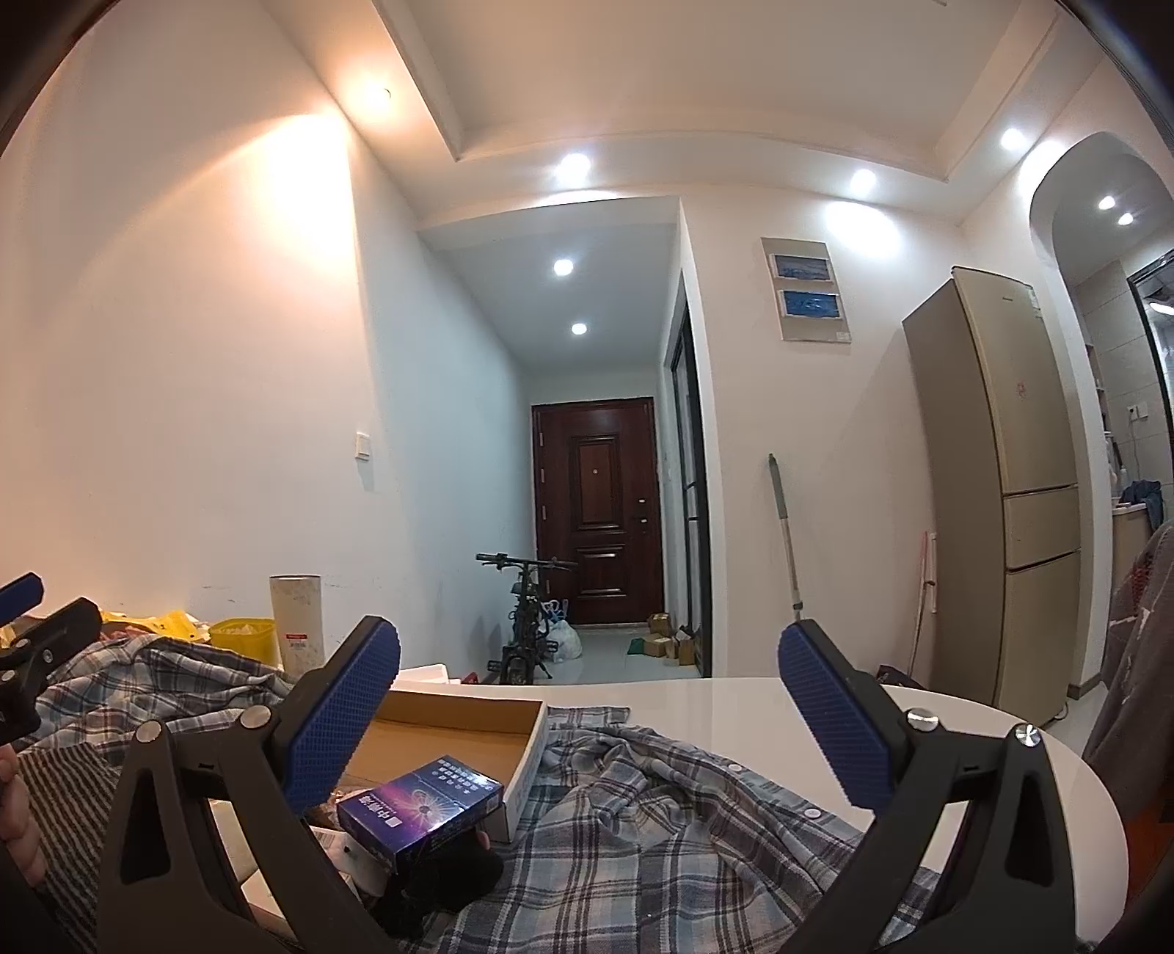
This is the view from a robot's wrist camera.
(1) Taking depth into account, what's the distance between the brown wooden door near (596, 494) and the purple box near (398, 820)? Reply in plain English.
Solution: The brown wooden door near (596, 494) and the purple box near (398, 820) sit about 413 cm from each other.
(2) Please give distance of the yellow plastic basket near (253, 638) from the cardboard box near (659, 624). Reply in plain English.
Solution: The estimated distance from the cardboard box near (659, 624) to the yellow plastic basket near (253, 638) is 319 cm.
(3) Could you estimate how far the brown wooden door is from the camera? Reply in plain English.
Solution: From the viewpoint of this photo, the brown wooden door is 430 cm away.
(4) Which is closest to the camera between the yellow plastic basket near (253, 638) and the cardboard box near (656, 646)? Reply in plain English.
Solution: Of the two, the yellow plastic basket near (253, 638) and the cardboard box near (656, 646), the one nearest the camera is the yellow plastic basket.
